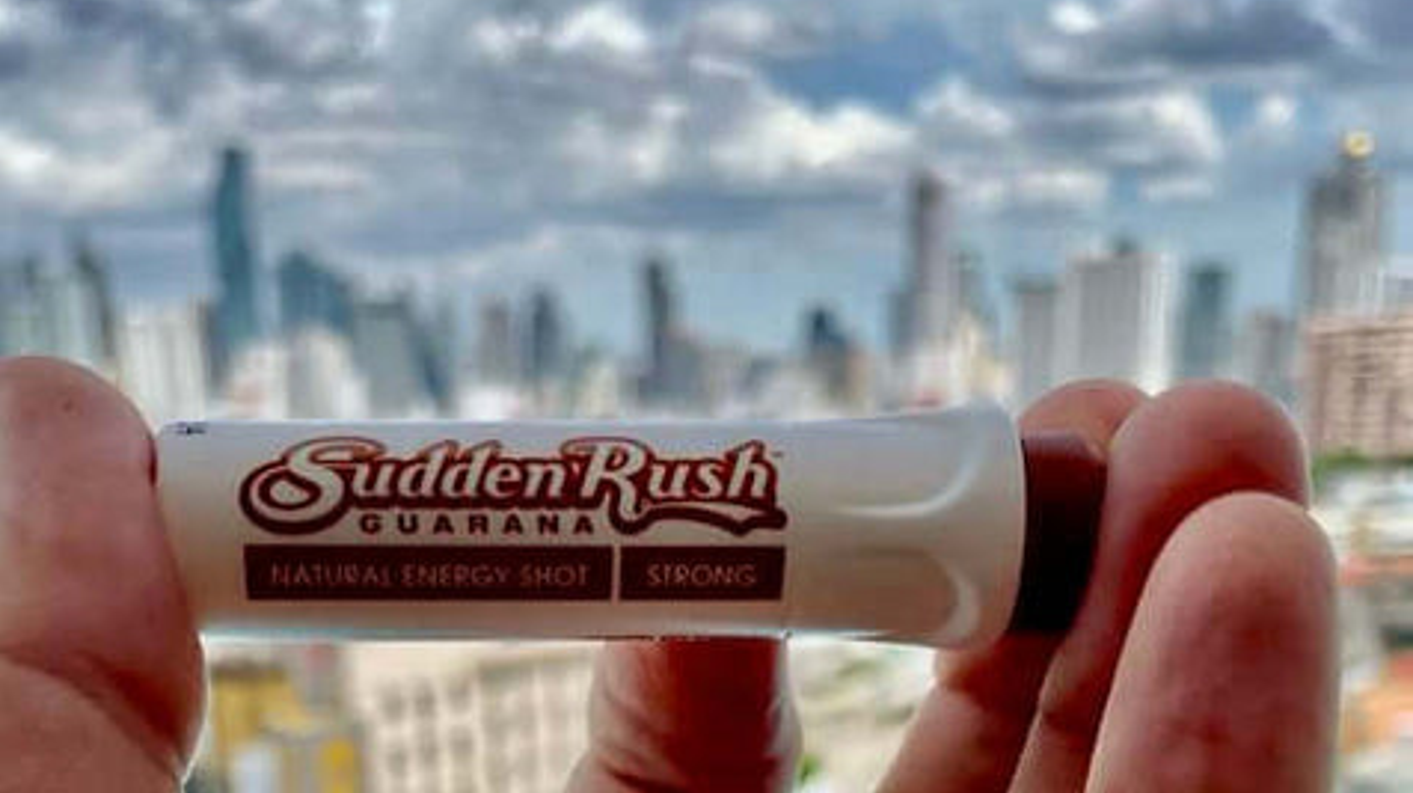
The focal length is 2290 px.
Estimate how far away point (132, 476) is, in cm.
20.1
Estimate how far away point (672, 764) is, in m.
0.236
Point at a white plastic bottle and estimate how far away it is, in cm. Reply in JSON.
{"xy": [630, 527], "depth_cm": 20.4}
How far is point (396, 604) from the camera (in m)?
0.207
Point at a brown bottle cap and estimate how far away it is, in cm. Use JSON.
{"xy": [1058, 530], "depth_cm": 20.2}
